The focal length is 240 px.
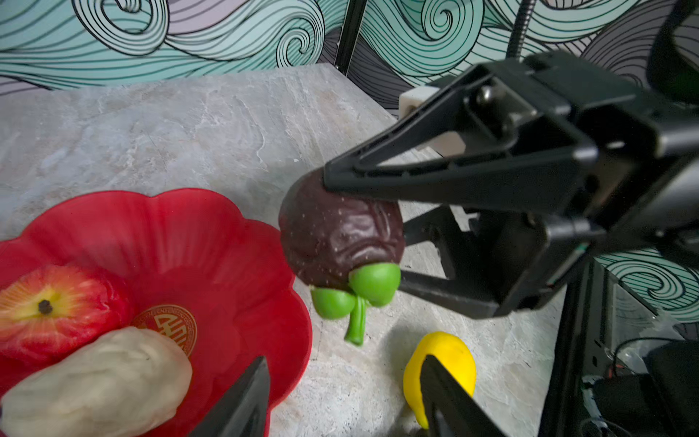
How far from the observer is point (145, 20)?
382 millimetres

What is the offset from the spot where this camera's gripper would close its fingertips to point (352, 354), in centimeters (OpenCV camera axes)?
(1.0, 7.8, 16.7)

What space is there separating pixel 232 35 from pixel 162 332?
512 mm

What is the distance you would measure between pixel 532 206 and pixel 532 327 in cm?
38.1

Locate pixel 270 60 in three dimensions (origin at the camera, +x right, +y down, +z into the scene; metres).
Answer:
(-0.171, -0.354, 0.565)

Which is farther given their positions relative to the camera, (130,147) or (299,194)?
(130,147)

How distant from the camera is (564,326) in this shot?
37.4 cm

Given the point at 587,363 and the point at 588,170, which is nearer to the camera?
the point at 588,170

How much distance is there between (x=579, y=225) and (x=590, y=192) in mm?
11

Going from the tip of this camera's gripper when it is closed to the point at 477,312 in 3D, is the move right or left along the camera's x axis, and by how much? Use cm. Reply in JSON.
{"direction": "right", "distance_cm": 6.6}

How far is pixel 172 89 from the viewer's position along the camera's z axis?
1.350ft

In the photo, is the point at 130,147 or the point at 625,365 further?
the point at 625,365

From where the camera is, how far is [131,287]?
233 millimetres

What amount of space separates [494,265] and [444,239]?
1.13 inches

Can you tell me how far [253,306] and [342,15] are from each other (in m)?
0.691

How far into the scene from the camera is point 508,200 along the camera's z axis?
7.6 centimetres

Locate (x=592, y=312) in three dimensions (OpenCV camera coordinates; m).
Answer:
(0.411, 0.136, 0.405)

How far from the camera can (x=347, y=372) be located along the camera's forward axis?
24.9 centimetres

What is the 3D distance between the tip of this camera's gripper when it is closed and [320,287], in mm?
29

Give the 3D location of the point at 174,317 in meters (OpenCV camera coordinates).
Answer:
(-0.159, 0.081, 0.229)

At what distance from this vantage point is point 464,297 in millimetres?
118

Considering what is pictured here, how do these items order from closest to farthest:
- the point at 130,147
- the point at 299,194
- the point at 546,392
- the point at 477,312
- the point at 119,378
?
the point at 299,194 → the point at 477,312 → the point at 119,378 → the point at 546,392 → the point at 130,147

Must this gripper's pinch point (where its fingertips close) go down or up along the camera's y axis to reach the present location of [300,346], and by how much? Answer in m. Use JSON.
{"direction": "down", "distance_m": 0.045}

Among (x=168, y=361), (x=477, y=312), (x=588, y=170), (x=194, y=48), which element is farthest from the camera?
(x=194, y=48)

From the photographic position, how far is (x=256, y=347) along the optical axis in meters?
0.226

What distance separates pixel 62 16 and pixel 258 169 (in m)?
0.306

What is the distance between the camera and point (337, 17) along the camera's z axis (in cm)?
61.9
